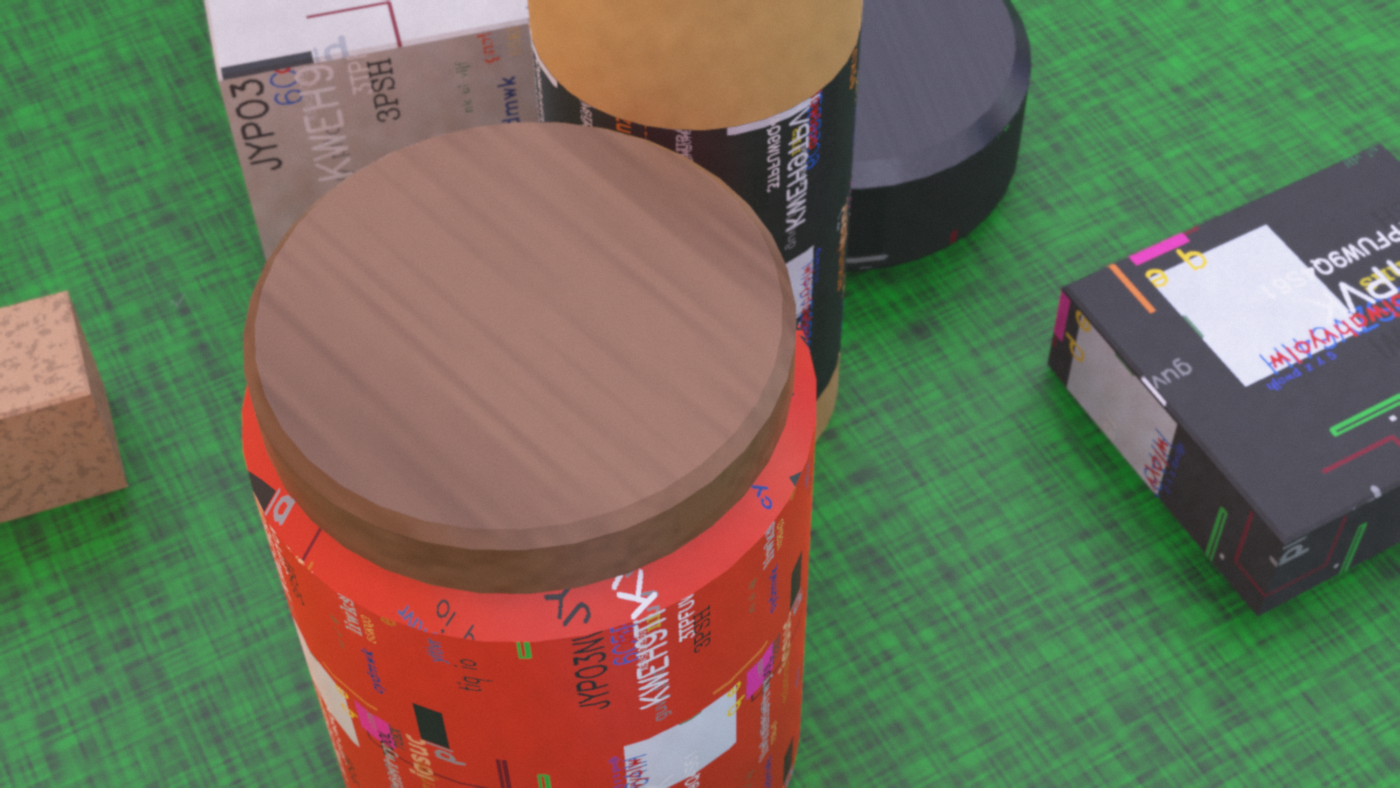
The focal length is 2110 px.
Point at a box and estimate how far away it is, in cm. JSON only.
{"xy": [1258, 376], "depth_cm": 42.0}
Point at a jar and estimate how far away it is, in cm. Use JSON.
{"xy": [538, 466], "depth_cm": 28.8}
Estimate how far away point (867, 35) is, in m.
0.471
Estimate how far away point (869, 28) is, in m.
0.472
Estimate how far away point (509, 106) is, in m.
0.445
